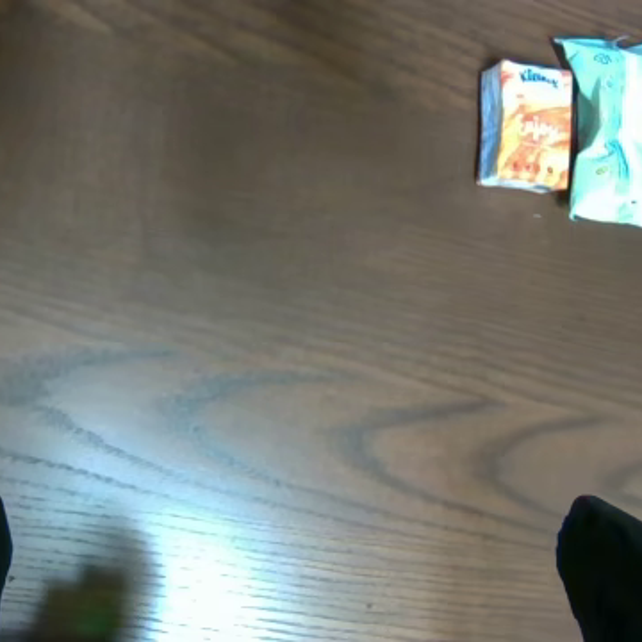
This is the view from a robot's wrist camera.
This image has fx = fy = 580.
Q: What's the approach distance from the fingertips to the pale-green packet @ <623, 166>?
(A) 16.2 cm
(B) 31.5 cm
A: (B) 31.5 cm
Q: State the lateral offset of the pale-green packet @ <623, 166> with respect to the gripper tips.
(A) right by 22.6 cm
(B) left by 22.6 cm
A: (A) right by 22.6 cm
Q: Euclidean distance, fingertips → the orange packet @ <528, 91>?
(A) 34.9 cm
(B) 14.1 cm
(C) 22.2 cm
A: (A) 34.9 cm
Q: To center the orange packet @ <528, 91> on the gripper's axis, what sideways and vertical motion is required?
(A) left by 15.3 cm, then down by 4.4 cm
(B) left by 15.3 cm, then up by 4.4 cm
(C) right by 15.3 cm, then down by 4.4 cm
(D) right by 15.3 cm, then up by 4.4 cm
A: (D) right by 15.3 cm, then up by 4.4 cm
